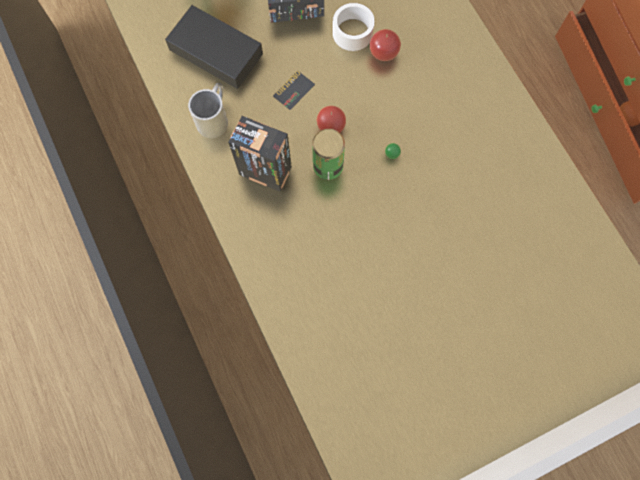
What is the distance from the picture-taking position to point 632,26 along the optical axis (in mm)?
1968

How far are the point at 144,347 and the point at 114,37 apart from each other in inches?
57.71

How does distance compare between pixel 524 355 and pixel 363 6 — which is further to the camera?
pixel 363 6

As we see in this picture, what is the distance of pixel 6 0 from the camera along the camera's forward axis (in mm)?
1585

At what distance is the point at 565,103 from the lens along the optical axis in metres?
2.27

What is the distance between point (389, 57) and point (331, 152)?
1.008ft

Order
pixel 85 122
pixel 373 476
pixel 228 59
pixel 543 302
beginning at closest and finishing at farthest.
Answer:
pixel 373 476
pixel 543 302
pixel 228 59
pixel 85 122

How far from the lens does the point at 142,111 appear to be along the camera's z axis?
227.4 cm

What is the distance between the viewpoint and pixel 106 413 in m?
2.00

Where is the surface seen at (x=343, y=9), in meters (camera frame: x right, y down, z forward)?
(0.053, -0.518, 1.514)

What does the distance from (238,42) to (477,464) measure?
39.92 inches

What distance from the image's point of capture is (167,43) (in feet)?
4.95

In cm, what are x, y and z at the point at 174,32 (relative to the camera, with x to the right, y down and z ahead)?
(-32.4, -46.3, 150.1)

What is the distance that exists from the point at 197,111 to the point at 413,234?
538mm

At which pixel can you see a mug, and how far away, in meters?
[207,109], 1.490 meters

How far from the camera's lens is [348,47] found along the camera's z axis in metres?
1.53

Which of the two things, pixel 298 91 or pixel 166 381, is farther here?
pixel 298 91

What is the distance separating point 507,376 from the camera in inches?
52.61
